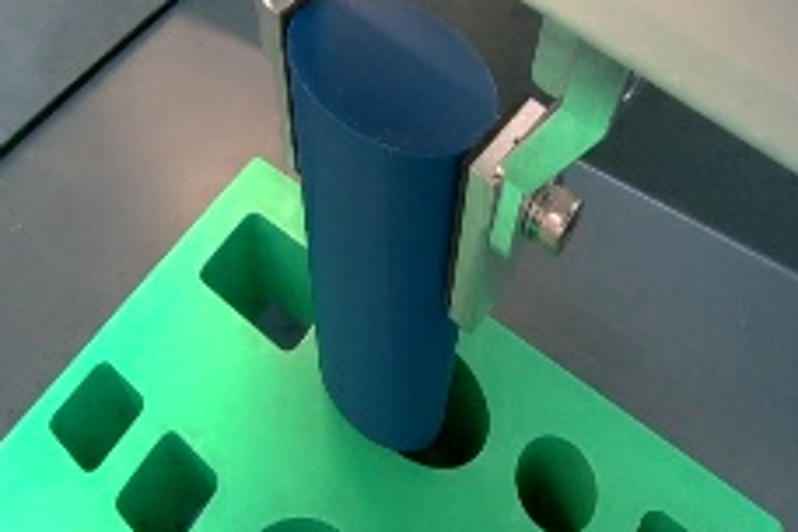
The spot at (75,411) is four centimetres above the table.
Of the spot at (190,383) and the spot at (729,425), the spot at (729,425) is lower.
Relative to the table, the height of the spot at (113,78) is zero centimetres.
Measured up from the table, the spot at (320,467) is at five centimetres.
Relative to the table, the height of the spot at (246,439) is five centimetres.
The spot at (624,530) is five centimetres above the table.
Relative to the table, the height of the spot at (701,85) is eighteen centimetres.
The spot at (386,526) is five centimetres above the table.
